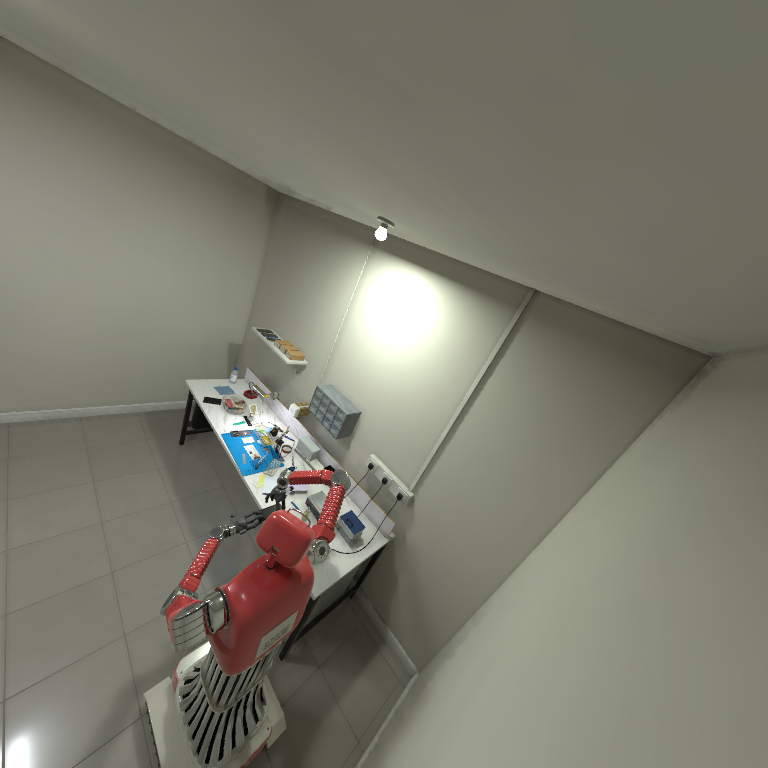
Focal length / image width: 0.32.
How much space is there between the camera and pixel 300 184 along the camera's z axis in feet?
5.470

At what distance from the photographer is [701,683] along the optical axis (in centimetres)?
29.2

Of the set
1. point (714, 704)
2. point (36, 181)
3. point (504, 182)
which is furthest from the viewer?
point (36, 181)

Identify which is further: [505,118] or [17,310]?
[17,310]

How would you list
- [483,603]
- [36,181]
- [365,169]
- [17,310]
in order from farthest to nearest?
[17,310]
[36,181]
[483,603]
[365,169]

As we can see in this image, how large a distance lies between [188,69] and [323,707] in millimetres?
2850

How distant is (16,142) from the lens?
168.0 centimetres

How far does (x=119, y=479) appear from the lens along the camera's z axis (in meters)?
2.291

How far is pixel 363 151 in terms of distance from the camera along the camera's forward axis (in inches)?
26.73

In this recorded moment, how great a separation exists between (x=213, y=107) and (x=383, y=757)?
2.589 m

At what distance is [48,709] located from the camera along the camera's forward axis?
1287 millimetres

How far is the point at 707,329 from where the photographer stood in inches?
30.53

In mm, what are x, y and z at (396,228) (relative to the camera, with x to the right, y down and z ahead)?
(71, -883, 1595)

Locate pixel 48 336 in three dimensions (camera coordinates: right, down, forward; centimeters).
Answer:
(-264.3, -37.4, 221.2)

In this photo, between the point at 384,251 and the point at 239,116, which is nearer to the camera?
the point at 239,116

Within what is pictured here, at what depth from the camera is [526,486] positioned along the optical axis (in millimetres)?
1468

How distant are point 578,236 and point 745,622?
0.626m

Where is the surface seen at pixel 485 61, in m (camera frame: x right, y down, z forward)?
(0.103, -0.326, 0.284)

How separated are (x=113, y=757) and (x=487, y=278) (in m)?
2.887

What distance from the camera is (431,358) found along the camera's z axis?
179.0cm

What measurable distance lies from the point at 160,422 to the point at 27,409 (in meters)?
0.898

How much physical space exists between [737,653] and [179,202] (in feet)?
11.064

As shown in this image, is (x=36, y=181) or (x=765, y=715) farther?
(x=36, y=181)
